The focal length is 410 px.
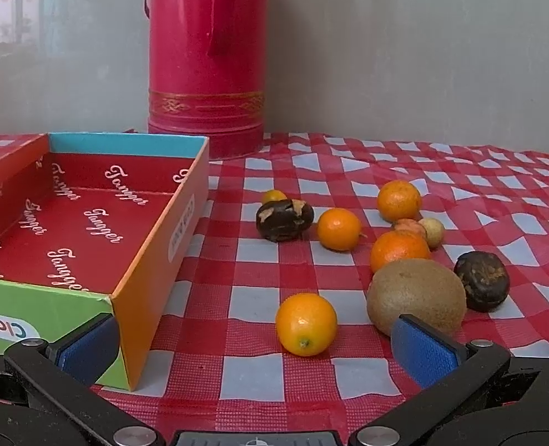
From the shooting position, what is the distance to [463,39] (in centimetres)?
56.0

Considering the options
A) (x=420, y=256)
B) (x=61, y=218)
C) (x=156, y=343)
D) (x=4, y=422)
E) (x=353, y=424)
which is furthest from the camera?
(x=61, y=218)

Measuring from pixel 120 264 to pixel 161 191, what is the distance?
0.124 metres

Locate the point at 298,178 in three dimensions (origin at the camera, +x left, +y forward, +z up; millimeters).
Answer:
(-26, 437, 46)

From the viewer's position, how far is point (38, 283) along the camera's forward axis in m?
0.239

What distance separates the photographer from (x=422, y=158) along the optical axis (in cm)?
53.7

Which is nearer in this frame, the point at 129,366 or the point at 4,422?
the point at 4,422

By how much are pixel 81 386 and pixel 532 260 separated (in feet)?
1.141

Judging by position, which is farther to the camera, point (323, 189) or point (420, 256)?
point (323, 189)

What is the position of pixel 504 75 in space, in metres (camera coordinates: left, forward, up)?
(-0.385, 0.583, 0.243)

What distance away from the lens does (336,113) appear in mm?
612

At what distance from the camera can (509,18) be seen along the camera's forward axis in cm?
54.2

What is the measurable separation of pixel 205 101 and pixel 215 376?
33.7 centimetres

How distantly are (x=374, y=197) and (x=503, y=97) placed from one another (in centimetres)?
39.2

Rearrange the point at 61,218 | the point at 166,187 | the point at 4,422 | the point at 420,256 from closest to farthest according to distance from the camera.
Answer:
the point at 4,422 → the point at 420,256 → the point at 61,218 → the point at 166,187

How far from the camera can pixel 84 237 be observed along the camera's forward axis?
0.976 ft

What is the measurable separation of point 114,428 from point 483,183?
19.97 inches

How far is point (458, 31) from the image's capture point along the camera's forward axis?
1.819ft

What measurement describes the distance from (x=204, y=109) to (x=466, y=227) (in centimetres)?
30.5

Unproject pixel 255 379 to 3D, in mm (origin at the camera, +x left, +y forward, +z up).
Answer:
(9, 193, -76)

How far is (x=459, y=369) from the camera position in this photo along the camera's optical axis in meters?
0.083

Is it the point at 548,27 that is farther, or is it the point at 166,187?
the point at 548,27

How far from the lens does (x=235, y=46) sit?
17.00 inches
